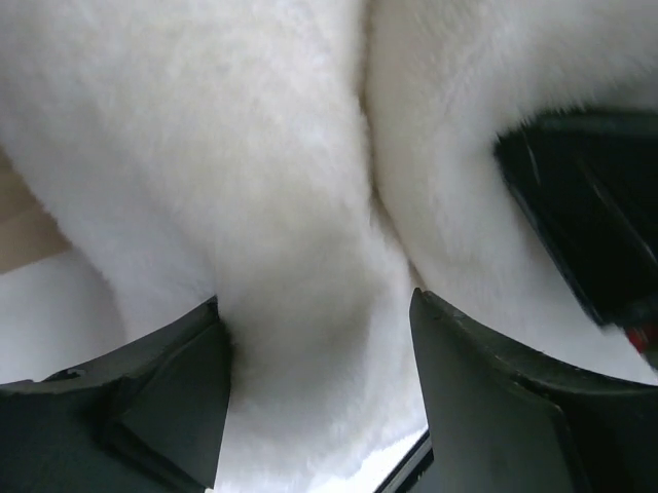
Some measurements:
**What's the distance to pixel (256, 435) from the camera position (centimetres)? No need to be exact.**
It's about 14 cm away.

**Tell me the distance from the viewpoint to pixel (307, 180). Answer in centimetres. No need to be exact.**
Looks like 13 cm.

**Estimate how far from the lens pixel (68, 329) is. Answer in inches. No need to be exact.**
Pixel (68, 329) sits about 9 in away.

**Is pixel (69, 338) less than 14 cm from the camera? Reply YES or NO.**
NO.

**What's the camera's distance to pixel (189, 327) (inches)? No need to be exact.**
It's roughly 4 in from the lens.

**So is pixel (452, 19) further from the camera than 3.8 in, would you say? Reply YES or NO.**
YES.

